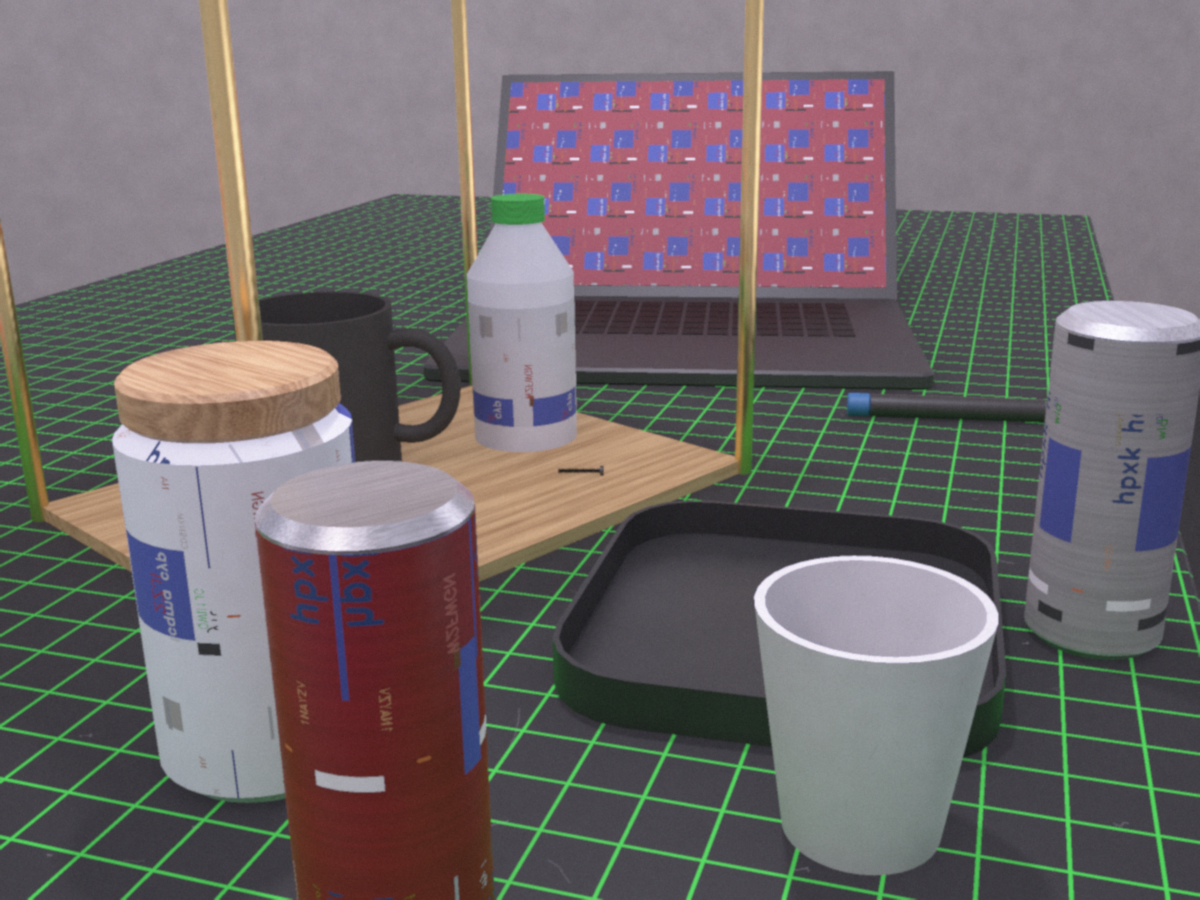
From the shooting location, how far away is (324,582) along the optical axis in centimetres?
28.7

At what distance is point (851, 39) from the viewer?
11.025 ft

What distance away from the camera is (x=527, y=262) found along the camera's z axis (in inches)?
27.17

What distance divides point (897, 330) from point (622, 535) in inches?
17.99

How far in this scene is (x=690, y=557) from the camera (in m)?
0.59

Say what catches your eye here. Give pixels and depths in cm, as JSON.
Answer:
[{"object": "jar", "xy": [203, 542], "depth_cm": 37.7}, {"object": "can", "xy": [1112, 476], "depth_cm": 46.8}]

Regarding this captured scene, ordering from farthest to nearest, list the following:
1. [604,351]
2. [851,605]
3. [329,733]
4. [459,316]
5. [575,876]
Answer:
[459,316]
[604,351]
[851,605]
[575,876]
[329,733]

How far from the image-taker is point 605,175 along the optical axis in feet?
3.68

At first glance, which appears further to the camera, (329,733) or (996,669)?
(996,669)

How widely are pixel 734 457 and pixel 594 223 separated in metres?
0.46

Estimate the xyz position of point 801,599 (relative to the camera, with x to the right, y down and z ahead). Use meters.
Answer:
(0.064, 0.048, 0.400)

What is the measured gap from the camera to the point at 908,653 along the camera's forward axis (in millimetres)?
403

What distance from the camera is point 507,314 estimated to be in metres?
0.69

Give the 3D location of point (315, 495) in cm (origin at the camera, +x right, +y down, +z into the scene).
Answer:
(-6.9, 1.1, 30.5)

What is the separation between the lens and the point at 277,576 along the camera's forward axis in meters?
0.29

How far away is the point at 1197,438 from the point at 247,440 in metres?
3.41

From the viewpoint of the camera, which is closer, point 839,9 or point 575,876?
point 575,876

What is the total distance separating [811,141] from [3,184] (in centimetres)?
255.9
